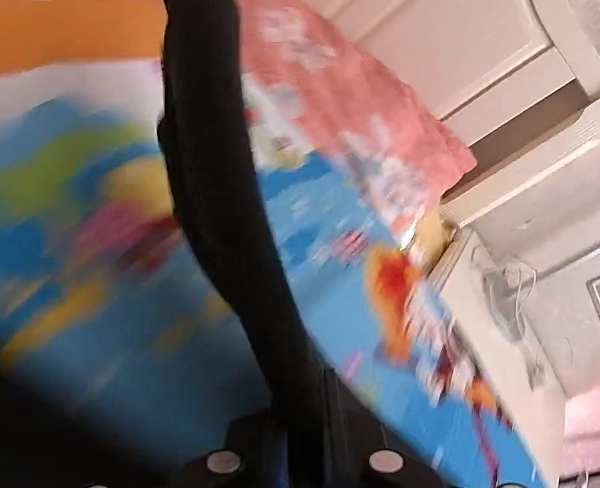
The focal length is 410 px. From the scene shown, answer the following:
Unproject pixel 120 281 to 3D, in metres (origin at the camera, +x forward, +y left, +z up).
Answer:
(0.254, 0.120, -0.023)

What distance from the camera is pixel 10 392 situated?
0.17m

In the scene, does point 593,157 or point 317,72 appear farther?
point 593,157

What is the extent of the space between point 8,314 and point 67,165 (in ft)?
0.39

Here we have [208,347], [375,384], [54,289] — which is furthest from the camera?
[375,384]

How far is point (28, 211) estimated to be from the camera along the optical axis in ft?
0.75

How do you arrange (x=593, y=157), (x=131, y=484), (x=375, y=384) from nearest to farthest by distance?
(x=131, y=484), (x=375, y=384), (x=593, y=157)

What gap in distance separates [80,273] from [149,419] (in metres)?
0.10

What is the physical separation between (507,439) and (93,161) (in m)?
0.56

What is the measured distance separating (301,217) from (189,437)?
0.24m

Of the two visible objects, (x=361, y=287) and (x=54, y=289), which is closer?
(x=54, y=289)

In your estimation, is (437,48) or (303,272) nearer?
(303,272)

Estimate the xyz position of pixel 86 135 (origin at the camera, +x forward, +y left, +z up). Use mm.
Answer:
(284, 167, 88)

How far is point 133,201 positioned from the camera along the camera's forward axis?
290mm

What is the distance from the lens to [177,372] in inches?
9.69

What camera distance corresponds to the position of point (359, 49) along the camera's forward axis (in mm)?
678

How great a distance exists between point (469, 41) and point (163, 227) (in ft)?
2.21

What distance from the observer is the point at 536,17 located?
578 mm

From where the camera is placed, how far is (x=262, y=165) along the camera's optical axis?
416 mm

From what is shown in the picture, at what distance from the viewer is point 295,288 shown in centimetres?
34.9

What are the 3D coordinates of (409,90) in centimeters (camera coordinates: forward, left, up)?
(66.2, -18.7, 26.9)

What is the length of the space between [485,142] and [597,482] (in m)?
0.84

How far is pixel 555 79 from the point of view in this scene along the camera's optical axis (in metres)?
0.60
